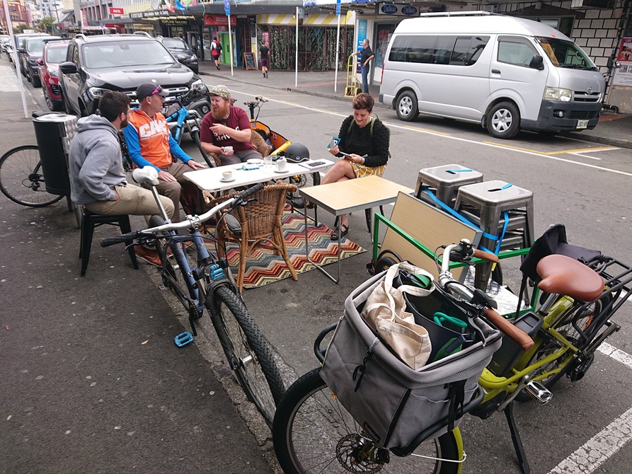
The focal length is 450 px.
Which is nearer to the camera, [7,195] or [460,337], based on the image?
[460,337]

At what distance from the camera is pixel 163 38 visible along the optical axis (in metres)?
20.7

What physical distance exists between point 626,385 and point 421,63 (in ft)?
34.1

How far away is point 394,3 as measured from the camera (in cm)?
1612

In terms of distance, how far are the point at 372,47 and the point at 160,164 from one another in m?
17.0

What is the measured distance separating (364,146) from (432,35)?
8.01 m

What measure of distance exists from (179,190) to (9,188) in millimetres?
2714

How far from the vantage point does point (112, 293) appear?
157 inches

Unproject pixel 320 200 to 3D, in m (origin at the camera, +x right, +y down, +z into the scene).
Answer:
(0.04, -0.33, 4.11)

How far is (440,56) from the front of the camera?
446 inches

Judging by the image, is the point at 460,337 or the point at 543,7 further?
the point at 543,7

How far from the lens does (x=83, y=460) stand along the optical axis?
2.42 metres

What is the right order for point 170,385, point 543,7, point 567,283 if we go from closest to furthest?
point 567,283 < point 170,385 < point 543,7

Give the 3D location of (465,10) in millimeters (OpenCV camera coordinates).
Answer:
(5621, -8539, 17047)

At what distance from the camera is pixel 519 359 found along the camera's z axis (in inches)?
96.3

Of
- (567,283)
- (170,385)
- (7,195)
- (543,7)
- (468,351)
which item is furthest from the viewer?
(543,7)

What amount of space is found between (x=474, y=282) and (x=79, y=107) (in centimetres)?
875

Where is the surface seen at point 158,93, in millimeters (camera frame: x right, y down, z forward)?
(-1745, -1585, 5008)

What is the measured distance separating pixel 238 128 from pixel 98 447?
403 centimetres

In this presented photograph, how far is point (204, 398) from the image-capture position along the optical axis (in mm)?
2850

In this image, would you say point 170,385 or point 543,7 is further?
point 543,7

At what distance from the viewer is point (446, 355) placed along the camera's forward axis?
1.75 metres

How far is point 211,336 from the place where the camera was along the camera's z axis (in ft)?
11.4
